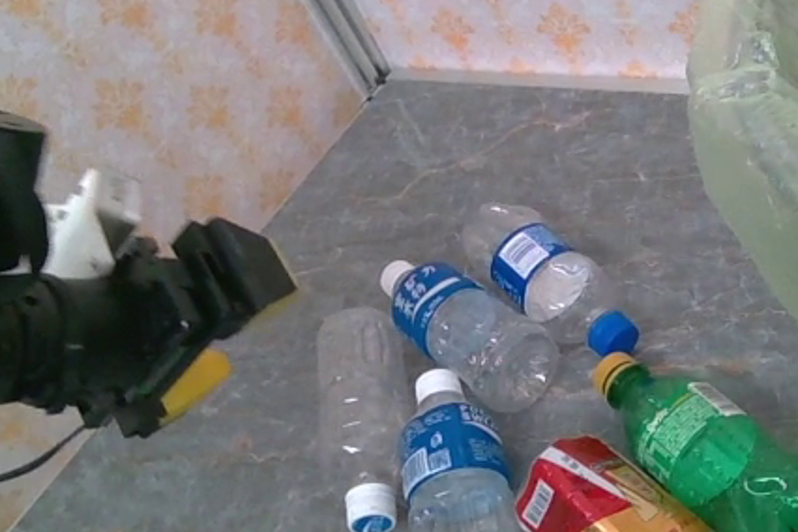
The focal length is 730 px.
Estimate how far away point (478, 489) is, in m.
0.413
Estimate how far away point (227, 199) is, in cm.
79.8
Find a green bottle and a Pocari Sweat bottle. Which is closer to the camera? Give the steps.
Green bottle: at (770, 504), depth ≈ 34.3 cm
Pocari Sweat bottle: at (555, 283), depth ≈ 49.0 cm
Compare the depths: 34.3 < 49.0
Answer: green bottle
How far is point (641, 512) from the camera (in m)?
0.365
